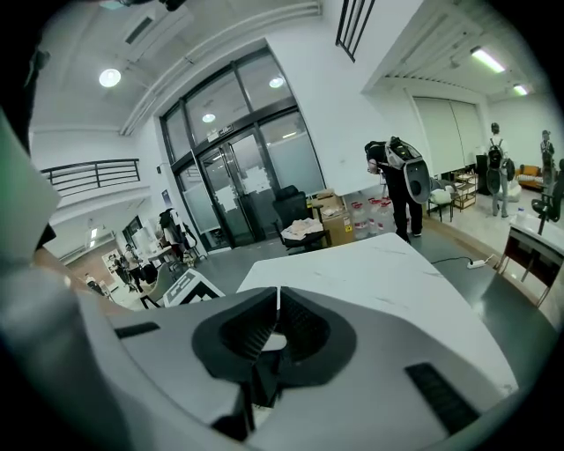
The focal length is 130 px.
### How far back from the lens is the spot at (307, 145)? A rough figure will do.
The spot at (307, 145) sits about 236 centimetres away.

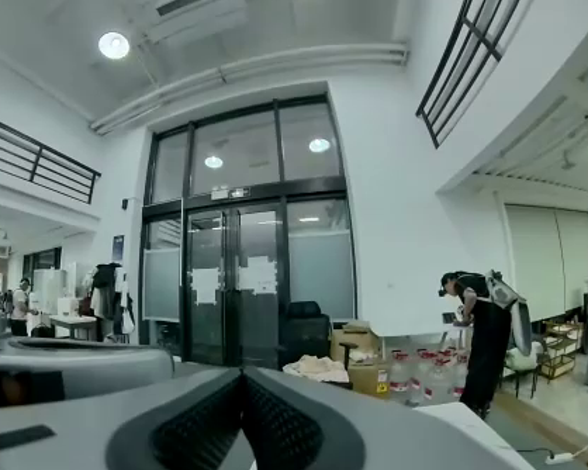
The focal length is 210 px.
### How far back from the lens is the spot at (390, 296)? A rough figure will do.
The spot at (390, 296) sits about 249 centimetres away.

